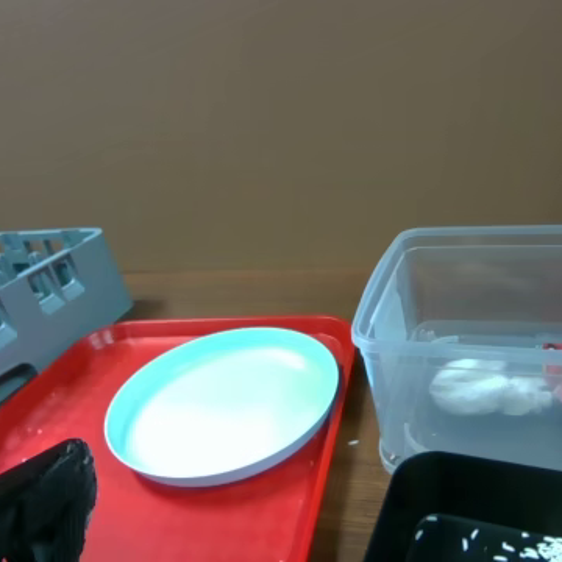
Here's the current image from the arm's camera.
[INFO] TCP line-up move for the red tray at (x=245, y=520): Left: 5.7 centimeters, down: 19.1 centimeters
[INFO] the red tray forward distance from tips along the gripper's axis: 14.7 centimeters
